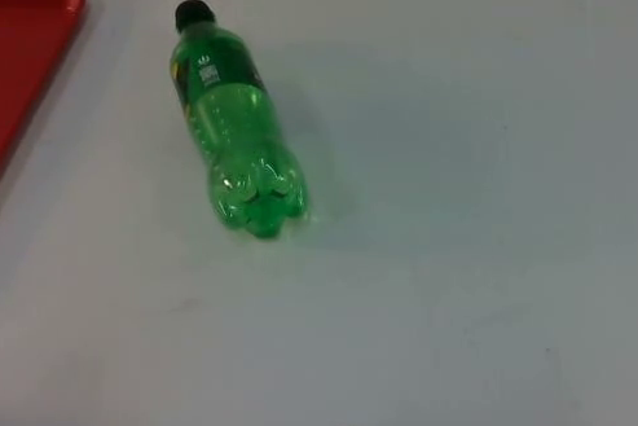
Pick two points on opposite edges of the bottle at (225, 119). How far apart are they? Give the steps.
Actual size ≈ 5.8 cm
Edge pixels: (191, 134), (270, 101)
Apparent size = sqrt((270 - 191)^2 + (134 - 101)^2) = 86 px
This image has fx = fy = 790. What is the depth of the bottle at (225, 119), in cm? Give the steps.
Depth = focal length * actual size / apparent size = 790 * 5.8 / 86 = 53.3 cm
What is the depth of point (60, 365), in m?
0.470
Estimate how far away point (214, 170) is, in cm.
51.2
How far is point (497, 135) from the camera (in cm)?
58.8
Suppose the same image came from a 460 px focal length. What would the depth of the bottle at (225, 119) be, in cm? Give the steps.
Depth = focal length * actual size / apparent size = 460 * 5.8 / 86 = 31.0 cm
